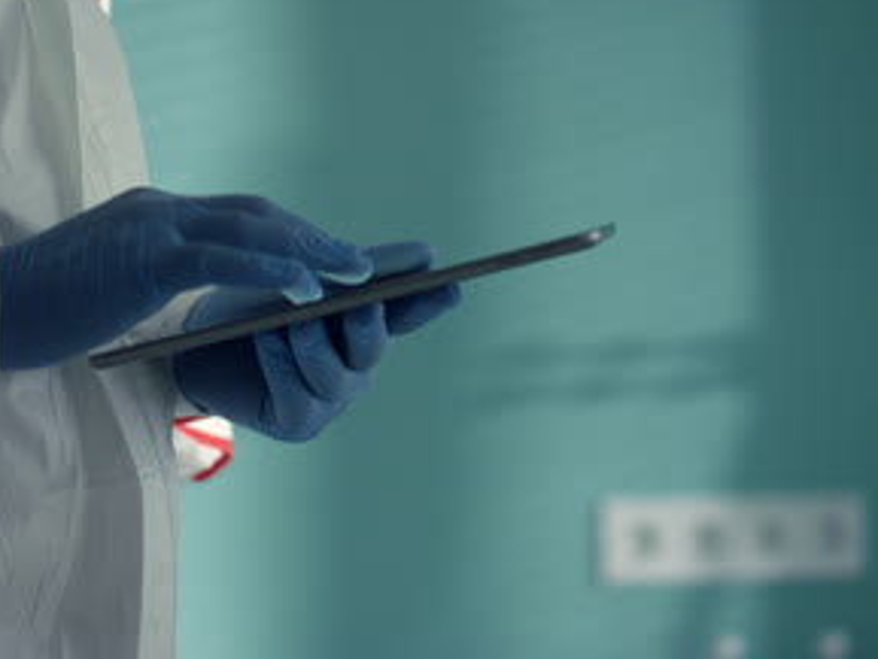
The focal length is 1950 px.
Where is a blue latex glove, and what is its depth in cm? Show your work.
Location: (150, 268)
Opposite edges: (1, 299), (356, 247)
Size in the image = sqrt((356 - 1)^2 + (299 - 247)^2) = 359 px
True size: about 16.2 cm
Distance = focal length * true size / size in the image = 1950 * 16.2 / 359 = 88.0 cm
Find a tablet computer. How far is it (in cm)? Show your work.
Location: (350, 299)
Opposite edges: (89, 359), (612, 232)
Size in the image = sqrt((612 - 89)^2 + (359 - 232)^2) = 538 px
True size: about 24.8 cm
Distance = focal length * true size / size in the image = 1950 * 24.8 / 538 = 89.9 cm
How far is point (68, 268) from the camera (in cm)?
88.0
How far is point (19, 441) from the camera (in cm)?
92.6
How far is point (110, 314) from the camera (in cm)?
88.2
